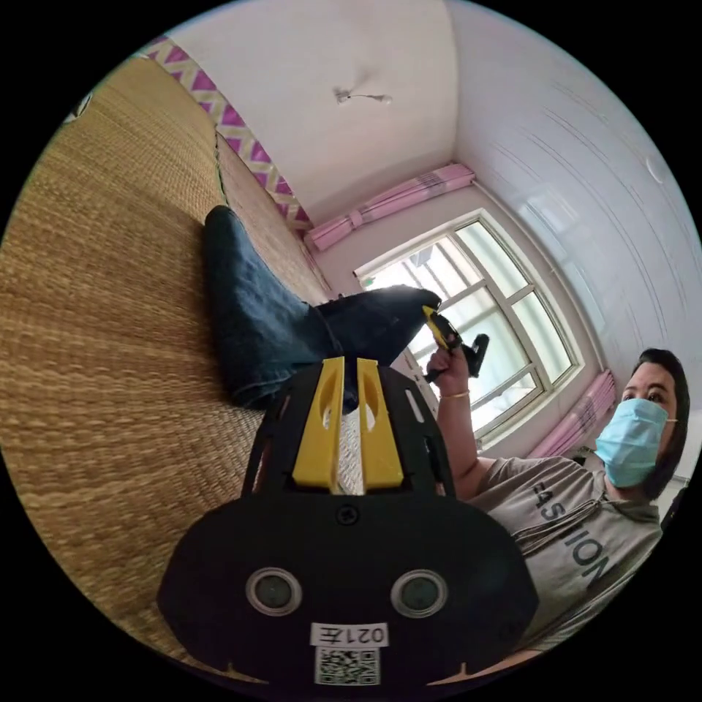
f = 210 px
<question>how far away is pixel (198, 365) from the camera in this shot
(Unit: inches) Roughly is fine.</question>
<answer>About 8 in.</answer>
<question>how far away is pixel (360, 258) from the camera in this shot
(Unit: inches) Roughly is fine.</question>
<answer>About 102 in.</answer>
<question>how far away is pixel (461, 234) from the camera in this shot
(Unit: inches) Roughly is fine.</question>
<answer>About 102 in.</answer>
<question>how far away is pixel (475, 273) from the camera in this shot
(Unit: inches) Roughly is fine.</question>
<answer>About 99 in.</answer>
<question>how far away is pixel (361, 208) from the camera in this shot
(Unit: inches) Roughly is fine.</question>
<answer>About 94 in.</answer>
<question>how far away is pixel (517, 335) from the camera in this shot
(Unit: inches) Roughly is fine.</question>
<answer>About 89 in.</answer>
